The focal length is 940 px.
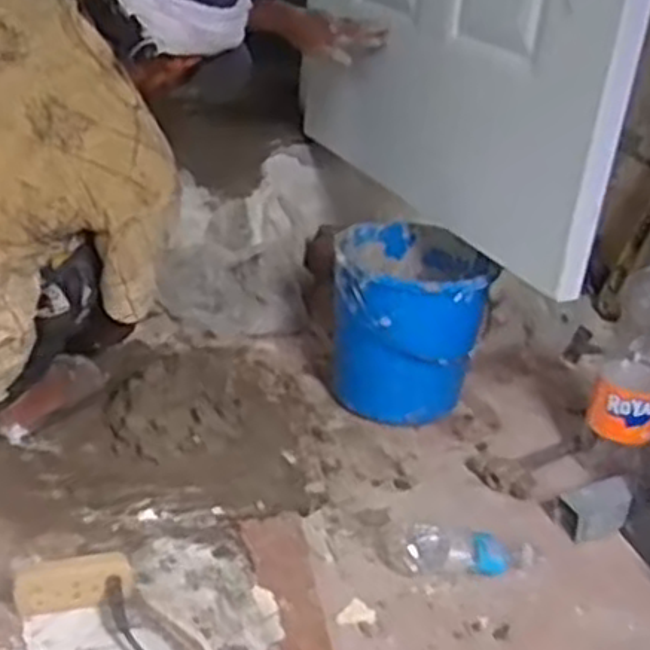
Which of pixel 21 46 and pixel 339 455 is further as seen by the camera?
pixel 339 455

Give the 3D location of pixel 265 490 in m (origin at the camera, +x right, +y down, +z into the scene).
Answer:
(-0.080, 0.221, 1.254)

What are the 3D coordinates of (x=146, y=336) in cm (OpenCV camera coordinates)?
(-31.5, 2.2, 167.7)

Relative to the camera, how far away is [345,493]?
1.277 meters

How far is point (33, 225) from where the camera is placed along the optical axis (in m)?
1.136

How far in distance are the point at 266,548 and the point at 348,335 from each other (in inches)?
15.88

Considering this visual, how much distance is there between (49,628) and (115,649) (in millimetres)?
80

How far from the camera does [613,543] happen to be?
1262 mm

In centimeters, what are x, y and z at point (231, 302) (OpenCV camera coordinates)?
(-17.0, -4.0, 172.4)

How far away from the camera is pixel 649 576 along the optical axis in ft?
3.985

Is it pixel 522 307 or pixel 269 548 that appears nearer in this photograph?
pixel 269 548

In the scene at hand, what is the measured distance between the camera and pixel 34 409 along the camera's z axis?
1292 millimetres

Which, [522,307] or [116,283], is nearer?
[116,283]

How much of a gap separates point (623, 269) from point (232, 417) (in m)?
0.958

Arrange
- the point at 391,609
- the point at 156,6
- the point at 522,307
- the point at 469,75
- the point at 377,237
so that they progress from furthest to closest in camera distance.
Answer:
1. the point at 522,307
2. the point at 377,237
3. the point at 469,75
4. the point at 156,6
5. the point at 391,609

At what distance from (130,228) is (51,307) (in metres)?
0.140

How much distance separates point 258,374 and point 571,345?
0.604 metres

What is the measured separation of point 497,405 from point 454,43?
58.3cm

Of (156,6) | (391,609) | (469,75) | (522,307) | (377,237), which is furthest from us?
(522,307)

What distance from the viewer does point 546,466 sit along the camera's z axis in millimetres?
1422

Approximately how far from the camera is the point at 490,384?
1.628 metres

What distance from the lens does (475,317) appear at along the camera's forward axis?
53.79 inches

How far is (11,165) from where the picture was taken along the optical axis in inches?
43.44
